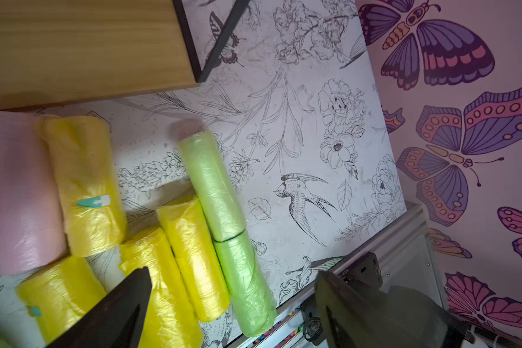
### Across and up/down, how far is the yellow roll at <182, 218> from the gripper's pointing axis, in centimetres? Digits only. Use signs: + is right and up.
[-6, -6]

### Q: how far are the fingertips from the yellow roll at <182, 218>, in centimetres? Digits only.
15

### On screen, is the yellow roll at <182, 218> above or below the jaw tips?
above

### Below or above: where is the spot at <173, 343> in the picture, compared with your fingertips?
below

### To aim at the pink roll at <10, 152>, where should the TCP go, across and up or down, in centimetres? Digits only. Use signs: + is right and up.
[-20, 2]

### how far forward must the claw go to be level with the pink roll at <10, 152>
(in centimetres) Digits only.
10

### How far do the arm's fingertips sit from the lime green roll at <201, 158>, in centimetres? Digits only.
17

